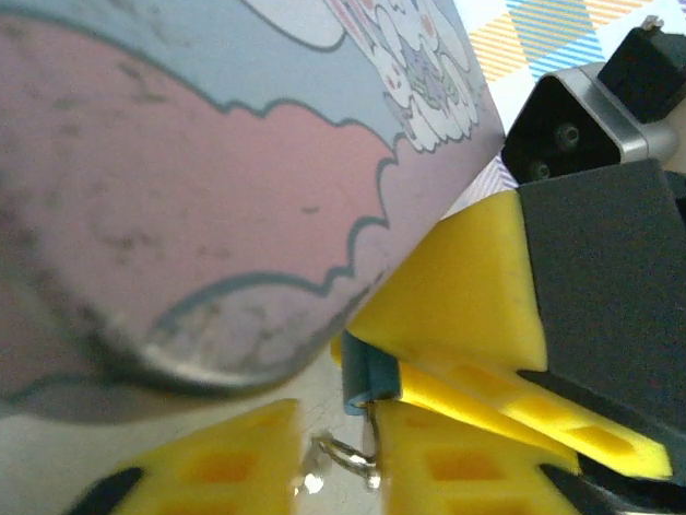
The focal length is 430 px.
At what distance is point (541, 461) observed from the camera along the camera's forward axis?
0.065 metres

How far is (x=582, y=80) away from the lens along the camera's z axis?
13.5 cm

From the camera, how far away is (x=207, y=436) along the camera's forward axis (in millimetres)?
73

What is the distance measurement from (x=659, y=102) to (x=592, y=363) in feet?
0.325

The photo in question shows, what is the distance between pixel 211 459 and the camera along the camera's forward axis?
70 mm

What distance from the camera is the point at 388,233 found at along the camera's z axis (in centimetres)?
6.8

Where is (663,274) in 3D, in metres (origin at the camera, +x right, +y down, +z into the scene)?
(0.051, 0.003, 0.069)

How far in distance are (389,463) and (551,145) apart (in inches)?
4.95

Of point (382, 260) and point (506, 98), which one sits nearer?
point (382, 260)

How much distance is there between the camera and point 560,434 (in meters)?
0.078

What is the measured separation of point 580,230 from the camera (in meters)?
0.073

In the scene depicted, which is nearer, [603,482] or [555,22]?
[603,482]

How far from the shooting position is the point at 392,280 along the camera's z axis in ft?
0.266

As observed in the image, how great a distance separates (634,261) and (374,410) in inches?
2.06

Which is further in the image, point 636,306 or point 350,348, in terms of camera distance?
point 350,348

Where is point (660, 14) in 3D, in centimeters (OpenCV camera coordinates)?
(40.3, -30.8, 55.1)

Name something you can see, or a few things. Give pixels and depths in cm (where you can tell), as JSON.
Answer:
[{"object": "key", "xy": [343, 456]}, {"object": "padlock", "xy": [368, 374], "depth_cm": 8.9}]

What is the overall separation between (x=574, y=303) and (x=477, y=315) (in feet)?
0.047
